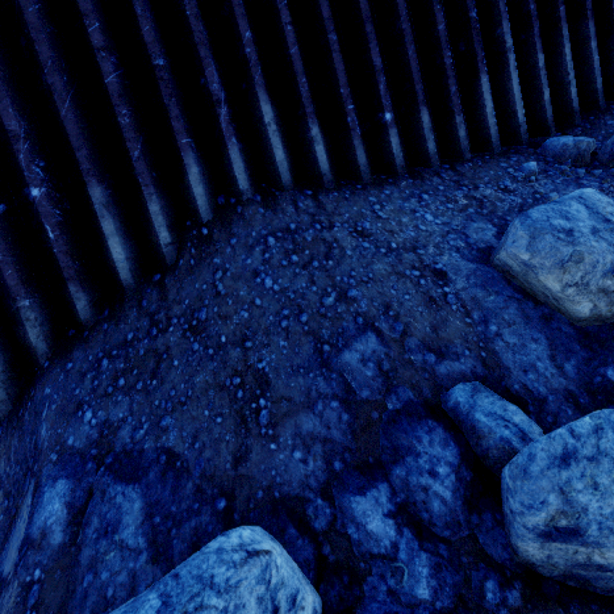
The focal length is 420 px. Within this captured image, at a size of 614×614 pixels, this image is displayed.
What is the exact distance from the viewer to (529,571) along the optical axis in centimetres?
247

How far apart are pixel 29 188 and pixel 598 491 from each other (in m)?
5.21

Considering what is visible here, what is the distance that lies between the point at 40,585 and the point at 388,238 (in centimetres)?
412

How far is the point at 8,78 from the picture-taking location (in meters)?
4.15

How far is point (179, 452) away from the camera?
11.1 ft

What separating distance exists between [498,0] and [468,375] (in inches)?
205

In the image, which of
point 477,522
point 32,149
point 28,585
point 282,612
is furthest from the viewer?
point 32,149

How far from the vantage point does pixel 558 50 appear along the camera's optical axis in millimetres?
5903

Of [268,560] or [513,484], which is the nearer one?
[268,560]

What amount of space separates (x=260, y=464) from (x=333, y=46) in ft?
15.2

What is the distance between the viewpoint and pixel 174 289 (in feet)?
14.5

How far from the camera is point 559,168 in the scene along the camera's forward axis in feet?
16.7

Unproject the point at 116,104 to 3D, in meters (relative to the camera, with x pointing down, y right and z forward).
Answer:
(-2.06, -1.94, 4.37)

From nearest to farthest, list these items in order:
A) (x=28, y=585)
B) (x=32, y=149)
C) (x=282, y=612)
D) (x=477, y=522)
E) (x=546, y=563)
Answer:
(x=282, y=612) → (x=546, y=563) → (x=477, y=522) → (x=28, y=585) → (x=32, y=149)

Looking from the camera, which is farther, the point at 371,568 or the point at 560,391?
the point at 560,391

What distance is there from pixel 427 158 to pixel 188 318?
364 cm

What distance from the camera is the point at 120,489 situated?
3328 mm

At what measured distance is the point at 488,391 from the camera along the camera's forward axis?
3149 mm

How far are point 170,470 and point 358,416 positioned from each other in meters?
1.53

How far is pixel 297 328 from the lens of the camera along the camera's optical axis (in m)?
3.83

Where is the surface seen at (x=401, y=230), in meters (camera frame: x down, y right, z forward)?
(-0.81, 1.02, 4.48)

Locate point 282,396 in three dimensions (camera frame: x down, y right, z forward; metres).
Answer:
(0.74, -0.20, 3.48)
